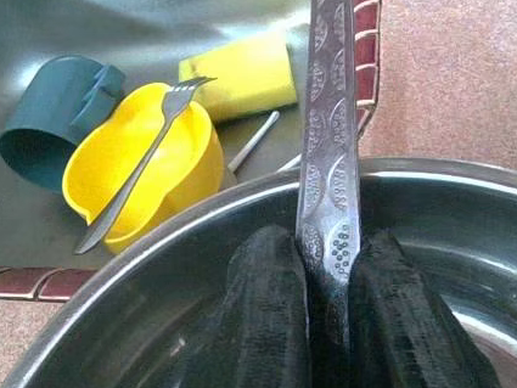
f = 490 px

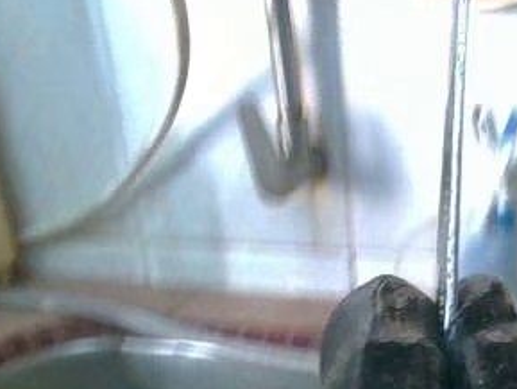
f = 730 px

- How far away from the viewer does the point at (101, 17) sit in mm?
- 598 millimetres
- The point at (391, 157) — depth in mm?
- 517 millimetres
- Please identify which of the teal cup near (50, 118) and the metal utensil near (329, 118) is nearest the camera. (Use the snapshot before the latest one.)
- the metal utensil
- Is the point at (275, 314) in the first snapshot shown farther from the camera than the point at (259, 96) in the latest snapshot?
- no
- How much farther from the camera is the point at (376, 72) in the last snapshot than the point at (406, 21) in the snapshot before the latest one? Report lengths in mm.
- 320 millimetres
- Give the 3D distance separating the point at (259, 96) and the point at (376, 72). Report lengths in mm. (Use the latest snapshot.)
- 93 millimetres
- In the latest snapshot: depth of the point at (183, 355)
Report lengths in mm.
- 532 millimetres
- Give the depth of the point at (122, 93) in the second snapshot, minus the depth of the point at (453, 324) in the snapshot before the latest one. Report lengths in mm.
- 541 millimetres
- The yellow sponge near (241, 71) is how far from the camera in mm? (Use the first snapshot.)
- 405 millimetres
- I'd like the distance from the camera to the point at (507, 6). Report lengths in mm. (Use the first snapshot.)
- 177 millimetres
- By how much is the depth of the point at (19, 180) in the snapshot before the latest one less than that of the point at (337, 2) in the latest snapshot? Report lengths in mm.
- 82 millimetres
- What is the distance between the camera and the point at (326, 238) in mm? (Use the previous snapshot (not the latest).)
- 94 millimetres
